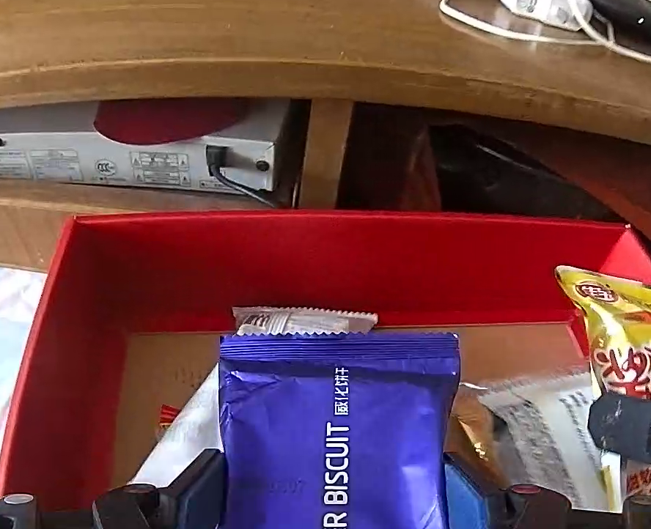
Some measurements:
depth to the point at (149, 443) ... 8.8 in
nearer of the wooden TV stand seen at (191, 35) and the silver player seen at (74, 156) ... the wooden TV stand
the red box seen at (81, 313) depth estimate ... 8.7 in
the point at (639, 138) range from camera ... 9.4 in
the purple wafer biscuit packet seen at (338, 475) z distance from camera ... 5.3 in
